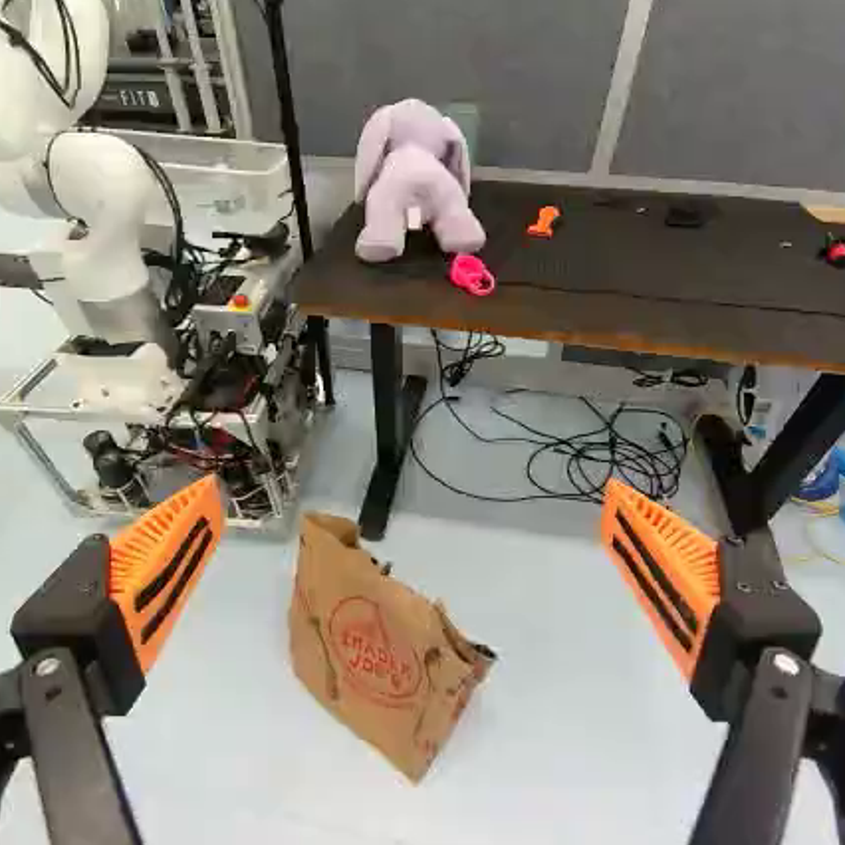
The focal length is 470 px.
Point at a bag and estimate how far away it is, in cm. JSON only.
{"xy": [379, 653], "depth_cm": 76.4}
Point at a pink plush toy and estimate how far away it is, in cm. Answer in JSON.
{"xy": [413, 181], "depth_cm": 72.8}
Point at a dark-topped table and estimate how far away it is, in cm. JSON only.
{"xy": [653, 308], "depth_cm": 68.1}
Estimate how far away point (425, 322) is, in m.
0.67
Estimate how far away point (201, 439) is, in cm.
103.2
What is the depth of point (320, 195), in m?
1.16
